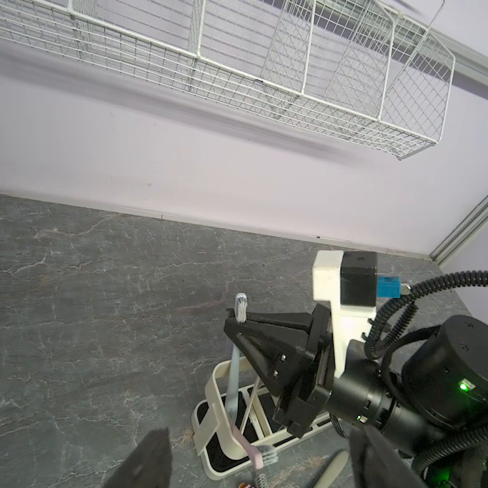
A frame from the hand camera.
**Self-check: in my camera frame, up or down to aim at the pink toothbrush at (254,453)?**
down

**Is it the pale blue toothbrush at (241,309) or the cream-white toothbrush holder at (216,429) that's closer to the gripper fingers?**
the pale blue toothbrush

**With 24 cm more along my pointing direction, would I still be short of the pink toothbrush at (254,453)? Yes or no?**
no

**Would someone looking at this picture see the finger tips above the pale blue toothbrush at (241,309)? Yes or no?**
no

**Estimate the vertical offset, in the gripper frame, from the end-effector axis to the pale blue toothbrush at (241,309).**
7.2 cm down

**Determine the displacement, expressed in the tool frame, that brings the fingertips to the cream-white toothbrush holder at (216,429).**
4.0 cm left, 18.7 cm down, 15.1 cm forward

